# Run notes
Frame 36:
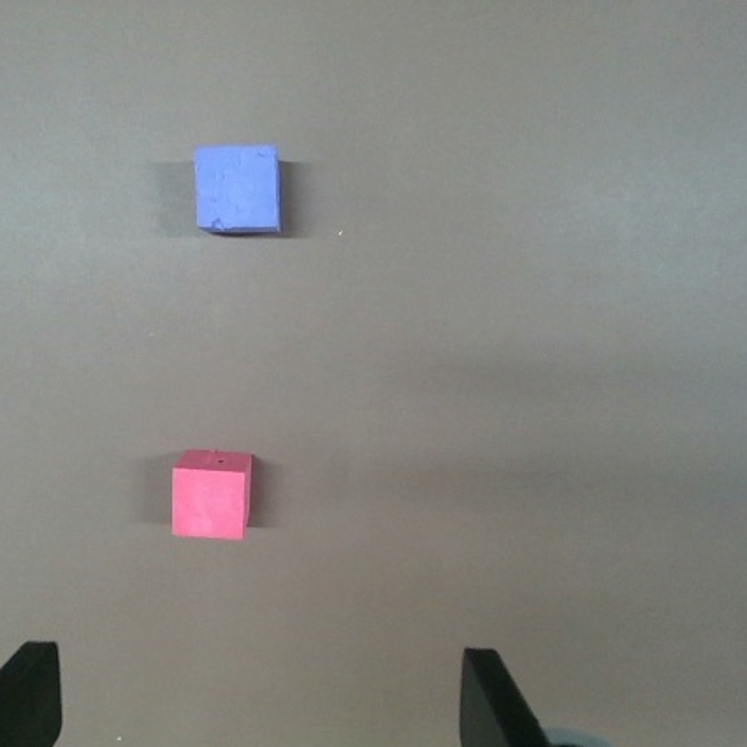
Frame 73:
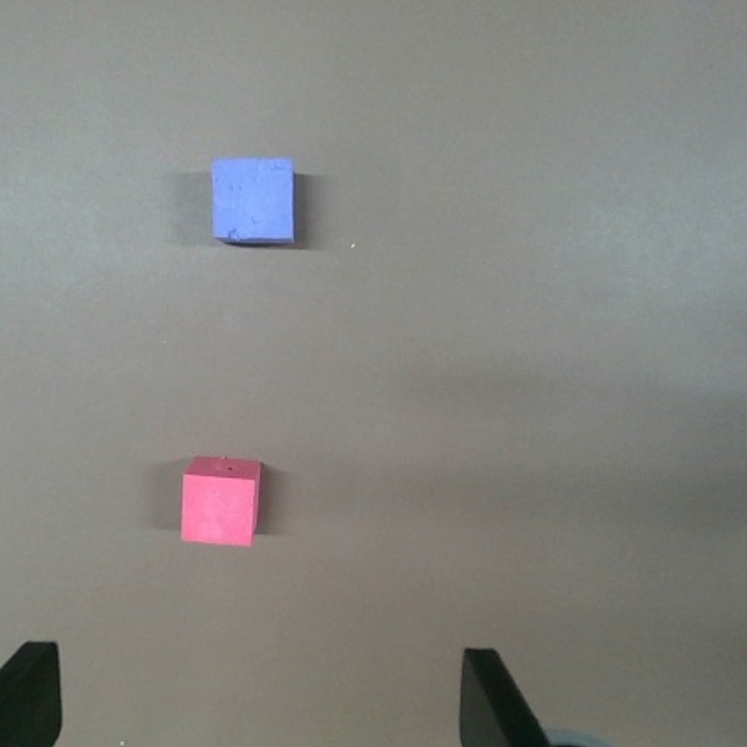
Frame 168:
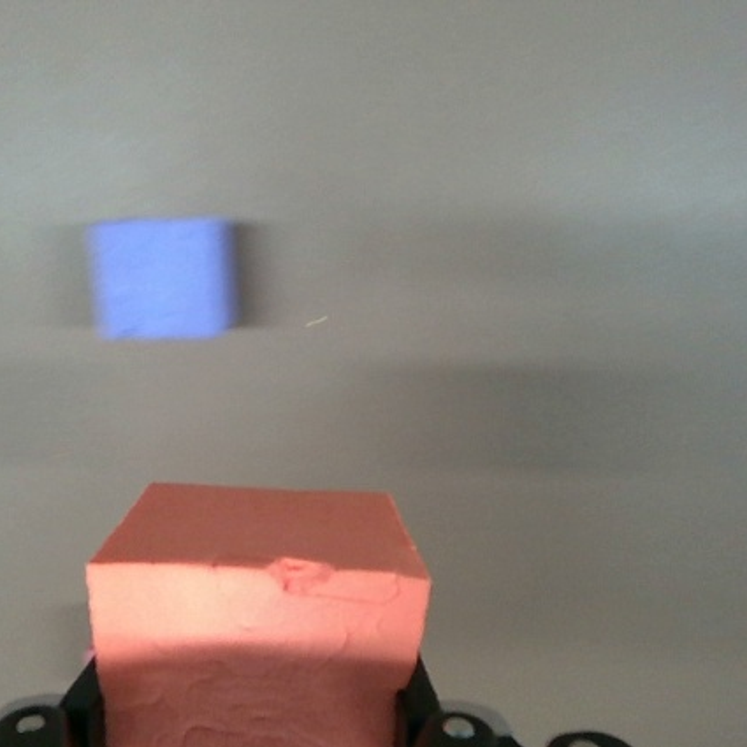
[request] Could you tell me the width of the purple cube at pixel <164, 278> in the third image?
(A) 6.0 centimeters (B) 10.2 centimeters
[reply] (A) 6.0 centimeters
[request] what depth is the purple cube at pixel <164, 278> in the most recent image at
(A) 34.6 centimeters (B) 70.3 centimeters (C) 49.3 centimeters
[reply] (A) 34.6 centimeters
